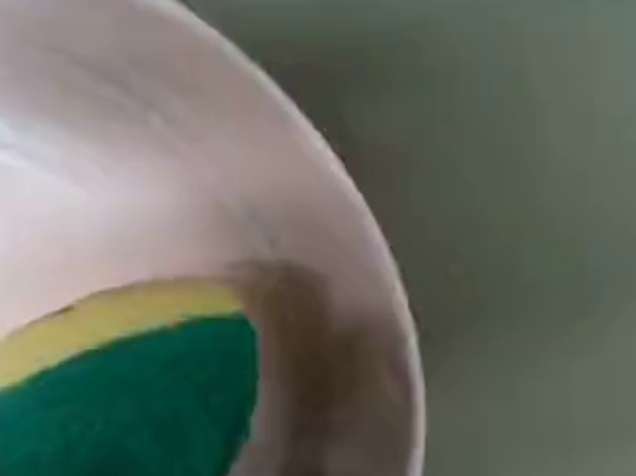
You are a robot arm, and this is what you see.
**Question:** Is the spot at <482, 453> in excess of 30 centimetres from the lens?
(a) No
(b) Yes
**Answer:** a

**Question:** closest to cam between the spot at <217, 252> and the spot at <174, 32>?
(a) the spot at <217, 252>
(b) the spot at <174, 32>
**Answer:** b

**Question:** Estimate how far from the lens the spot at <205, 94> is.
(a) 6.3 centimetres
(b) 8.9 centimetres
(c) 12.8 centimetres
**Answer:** c

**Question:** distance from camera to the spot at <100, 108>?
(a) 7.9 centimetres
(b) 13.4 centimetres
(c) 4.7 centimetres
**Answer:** b

